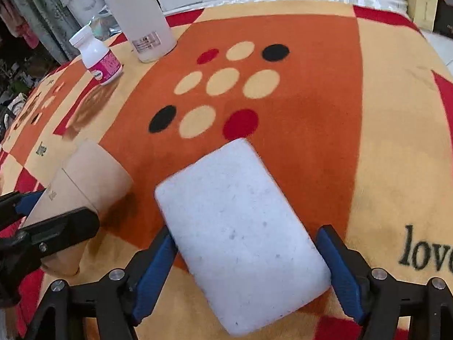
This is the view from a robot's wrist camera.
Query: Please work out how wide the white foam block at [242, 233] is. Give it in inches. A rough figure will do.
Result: Close to 2 inches.
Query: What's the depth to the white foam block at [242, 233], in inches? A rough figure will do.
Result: About 4 inches from the camera.
